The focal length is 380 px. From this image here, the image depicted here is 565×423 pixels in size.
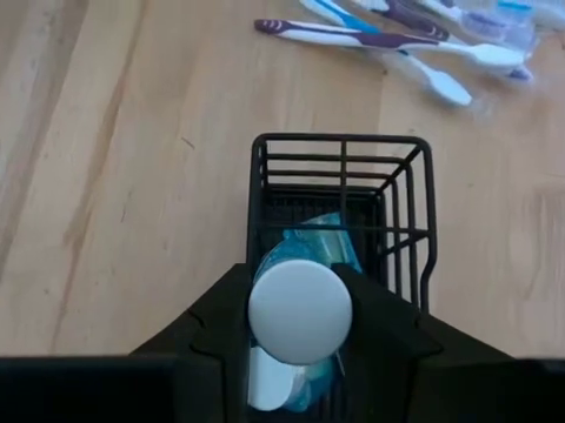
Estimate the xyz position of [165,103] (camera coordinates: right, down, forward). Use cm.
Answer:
(-8.8, -8.0, 27.8)

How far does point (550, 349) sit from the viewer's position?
0.839 feet

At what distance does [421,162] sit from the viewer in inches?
11.25

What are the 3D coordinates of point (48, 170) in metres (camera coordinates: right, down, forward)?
(-0.167, -0.029, 0.259)

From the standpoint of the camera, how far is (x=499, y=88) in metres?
0.296

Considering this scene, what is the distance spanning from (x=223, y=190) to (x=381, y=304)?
199mm

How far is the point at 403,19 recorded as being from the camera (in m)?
0.291

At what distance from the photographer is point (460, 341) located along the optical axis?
0.066 m

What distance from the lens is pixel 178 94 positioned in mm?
281

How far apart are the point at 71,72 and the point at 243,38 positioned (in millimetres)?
135

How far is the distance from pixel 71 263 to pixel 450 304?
25.4cm

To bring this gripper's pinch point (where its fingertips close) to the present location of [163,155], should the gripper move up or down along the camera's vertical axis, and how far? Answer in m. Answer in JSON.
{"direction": "up", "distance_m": 0.059}

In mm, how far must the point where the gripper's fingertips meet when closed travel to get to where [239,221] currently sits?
155

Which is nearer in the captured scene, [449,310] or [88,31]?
[449,310]

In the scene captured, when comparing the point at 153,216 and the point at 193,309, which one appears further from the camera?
the point at 153,216

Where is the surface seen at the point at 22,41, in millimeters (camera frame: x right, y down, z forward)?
(-205, -135, 284)

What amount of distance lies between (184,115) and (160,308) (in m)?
0.139

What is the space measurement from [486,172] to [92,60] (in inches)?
12.00

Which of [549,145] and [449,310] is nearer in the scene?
[449,310]

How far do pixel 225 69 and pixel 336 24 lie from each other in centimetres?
9.2

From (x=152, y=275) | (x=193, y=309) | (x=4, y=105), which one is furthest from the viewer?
(x=4, y=105)

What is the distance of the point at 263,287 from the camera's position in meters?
0.081

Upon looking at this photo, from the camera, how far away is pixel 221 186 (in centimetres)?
26.6

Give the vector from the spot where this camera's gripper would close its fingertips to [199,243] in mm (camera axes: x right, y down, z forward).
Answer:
(-58, 3, 145)

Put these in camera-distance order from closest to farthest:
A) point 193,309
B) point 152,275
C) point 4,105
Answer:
point 193,309, point 152,275, point 4,105

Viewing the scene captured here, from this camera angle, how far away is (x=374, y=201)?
267mm

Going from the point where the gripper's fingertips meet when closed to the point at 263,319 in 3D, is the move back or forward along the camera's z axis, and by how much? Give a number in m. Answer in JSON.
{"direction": "back", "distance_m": 0.030}
